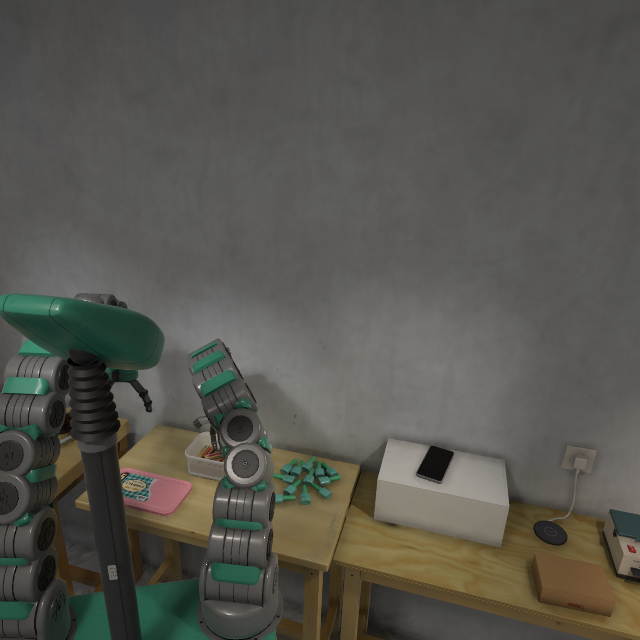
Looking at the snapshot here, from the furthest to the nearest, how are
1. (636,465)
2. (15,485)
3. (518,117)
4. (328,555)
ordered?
(636,465) > (328,555) > (518,117) > (15,485)

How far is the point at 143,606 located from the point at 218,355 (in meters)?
0.57

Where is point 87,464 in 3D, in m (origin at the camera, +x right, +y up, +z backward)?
(-0.354, -0.220, -0.766)

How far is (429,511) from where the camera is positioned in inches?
57.97

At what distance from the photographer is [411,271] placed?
1.47 metres

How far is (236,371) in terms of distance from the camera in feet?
3.85

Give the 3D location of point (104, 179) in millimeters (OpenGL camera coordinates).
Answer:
(-706, 460, -1647)

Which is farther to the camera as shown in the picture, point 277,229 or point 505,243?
point 277,229

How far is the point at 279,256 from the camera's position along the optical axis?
157.1cm

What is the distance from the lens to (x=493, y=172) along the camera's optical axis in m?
1.32

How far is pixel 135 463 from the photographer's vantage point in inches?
67.14

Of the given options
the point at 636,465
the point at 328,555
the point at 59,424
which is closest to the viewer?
the point at 59,424

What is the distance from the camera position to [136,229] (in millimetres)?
1678

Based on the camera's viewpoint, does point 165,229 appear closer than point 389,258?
No

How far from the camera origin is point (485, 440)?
1593mm

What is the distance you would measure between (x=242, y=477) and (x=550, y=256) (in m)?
0.98

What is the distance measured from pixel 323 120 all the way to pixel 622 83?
73.4 centimetres

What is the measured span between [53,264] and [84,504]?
854 millimetres

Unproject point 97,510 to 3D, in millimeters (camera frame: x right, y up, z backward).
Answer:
(-352, -302, -796)

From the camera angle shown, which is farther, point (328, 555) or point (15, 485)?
point (328, 555)

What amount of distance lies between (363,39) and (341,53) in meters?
0.07

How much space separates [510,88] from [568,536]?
50.12 inches

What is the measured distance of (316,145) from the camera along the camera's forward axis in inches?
56.11
